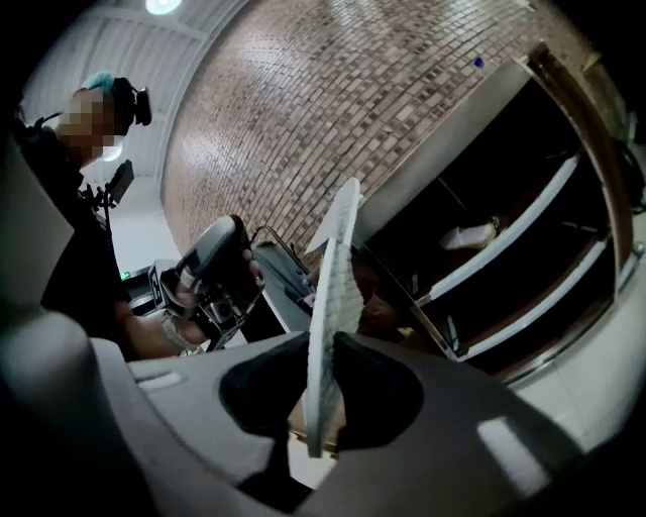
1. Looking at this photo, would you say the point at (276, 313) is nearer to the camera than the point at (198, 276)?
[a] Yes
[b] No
b
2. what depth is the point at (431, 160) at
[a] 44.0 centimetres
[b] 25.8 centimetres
b
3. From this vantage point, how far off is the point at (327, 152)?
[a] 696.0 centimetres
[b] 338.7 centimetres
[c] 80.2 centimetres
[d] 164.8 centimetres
c
